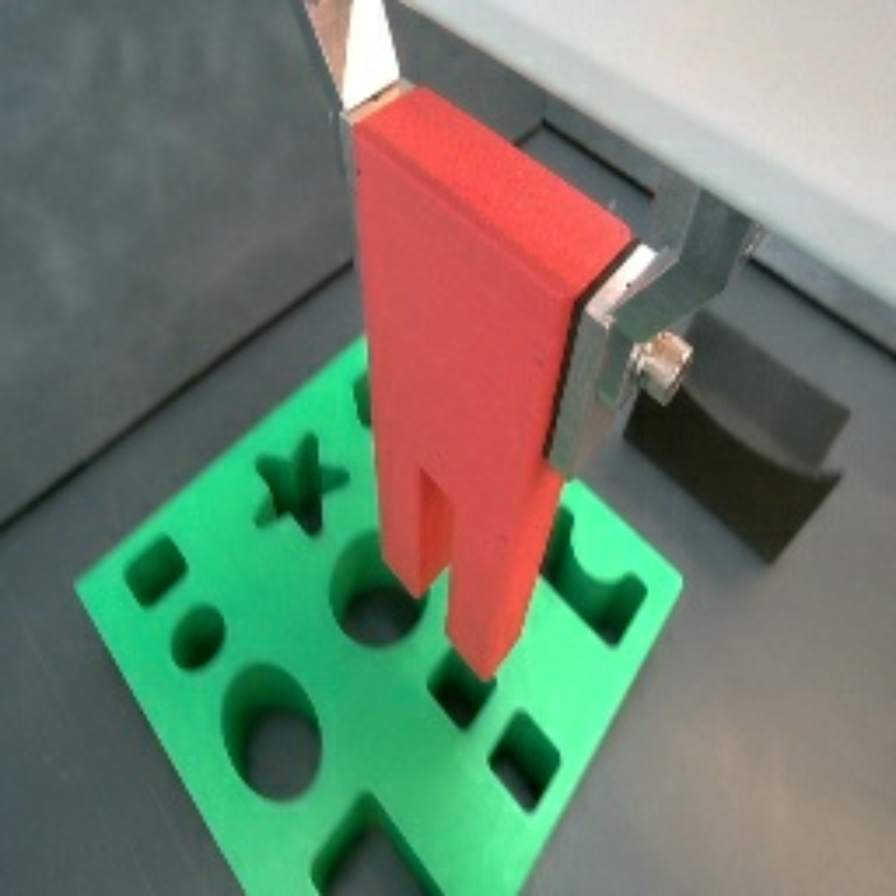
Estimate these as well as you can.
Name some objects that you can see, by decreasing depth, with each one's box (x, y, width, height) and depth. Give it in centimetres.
black curved block: [626, 312, 224, 248], 41.1 cm
green shape sorting board: [77, 343, 602, 553], 26.8 cm

